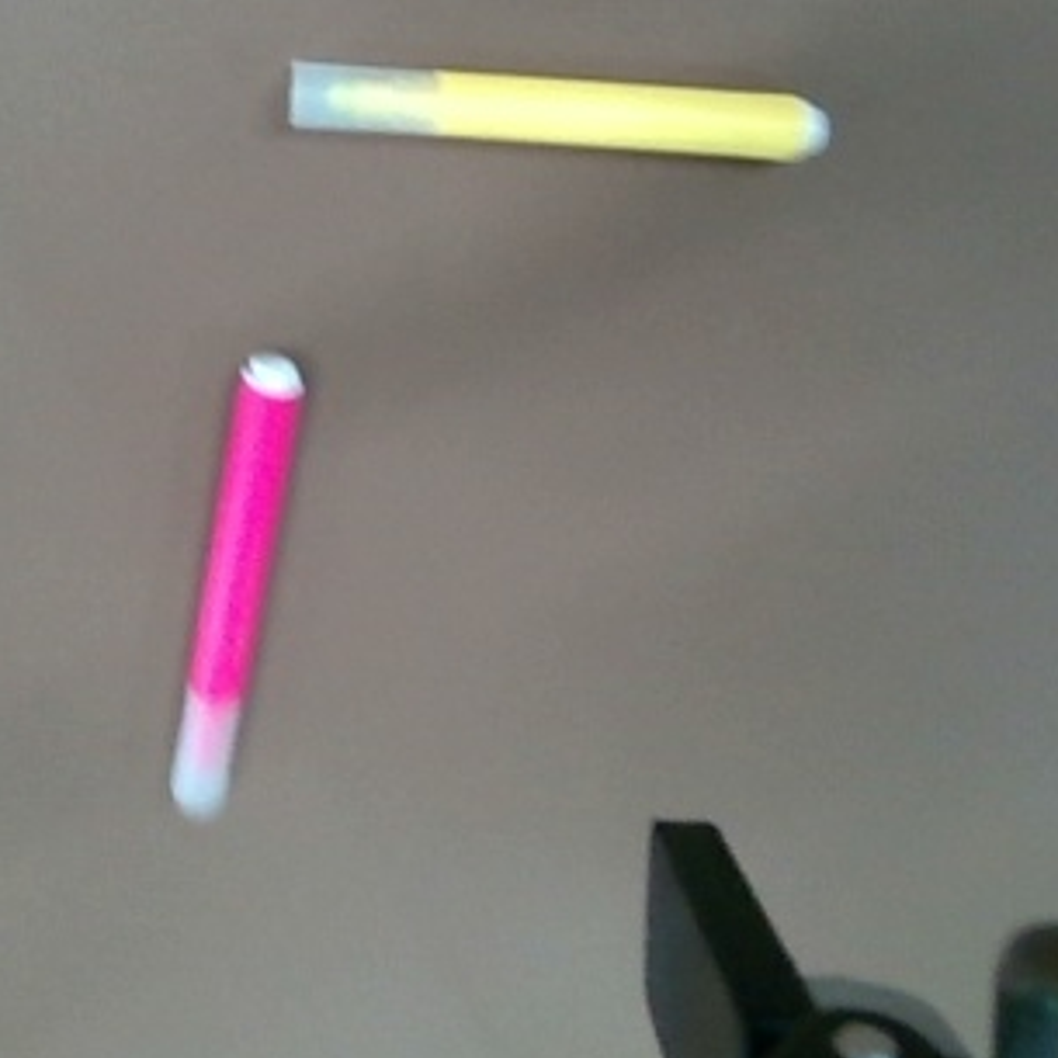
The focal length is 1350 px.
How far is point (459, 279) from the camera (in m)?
0.344
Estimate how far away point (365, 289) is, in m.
0.343
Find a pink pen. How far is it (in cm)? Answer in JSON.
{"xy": [268, 393], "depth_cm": 34.3}
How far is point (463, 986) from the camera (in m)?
0.421
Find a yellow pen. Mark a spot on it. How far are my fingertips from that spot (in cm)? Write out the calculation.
Where the fingertips would meet: at (270, 851), depth ≈ 16.4 cm
Yellow pen: at (331, 95), depth ≈ 32.1 cm
Ahead = object depth − fingertip depth = 32.1 − 16.4 = 15.7 cm
Right of the fingertips ≈ 0.4 cm
Down from the fingertips ≈ -12.4 cm
Straight-line distance = √(ahead² + right² + down²) = √(15.7² + 0.4² + (-12.4)²) = 20.0 cm
